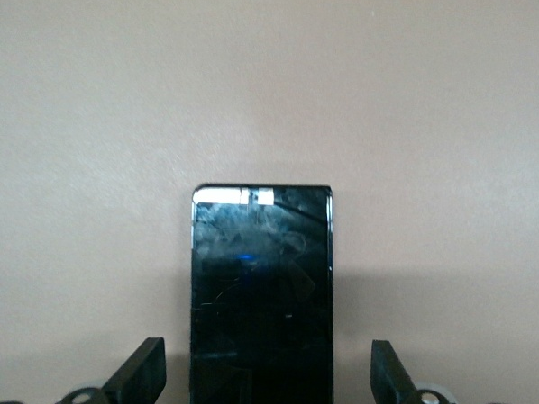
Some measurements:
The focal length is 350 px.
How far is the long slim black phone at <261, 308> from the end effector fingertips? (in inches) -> Approximately 0.7 inches
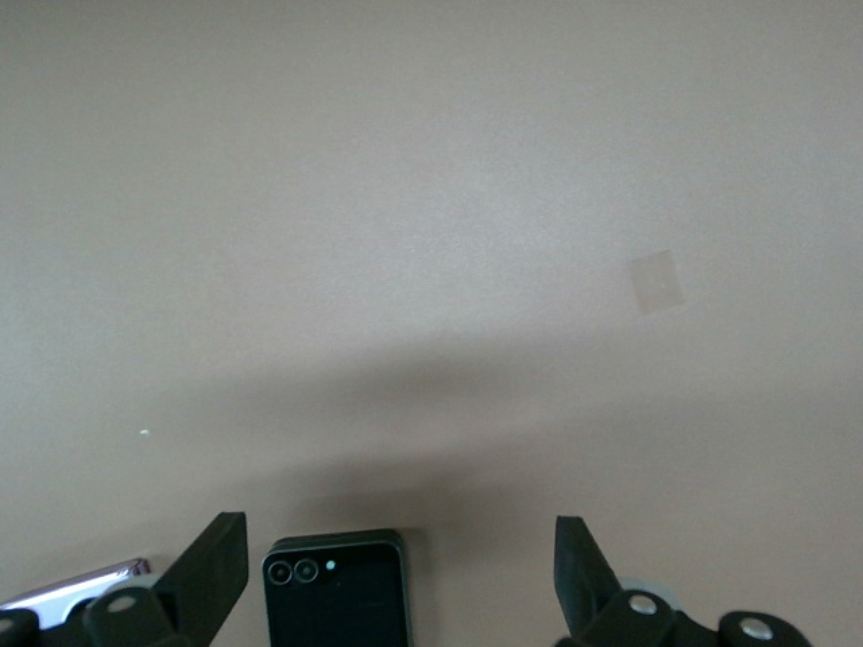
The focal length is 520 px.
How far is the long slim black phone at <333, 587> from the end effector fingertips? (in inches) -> Approximately 5.0 inches
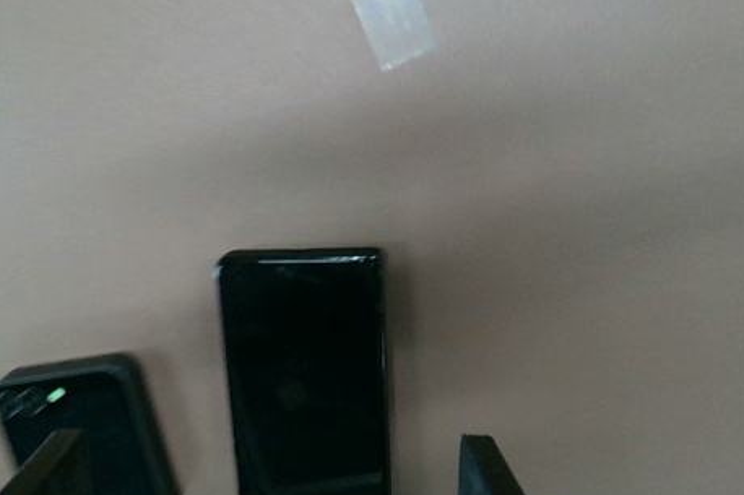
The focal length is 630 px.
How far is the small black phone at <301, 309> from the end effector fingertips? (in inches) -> Approximately 4.0 inches
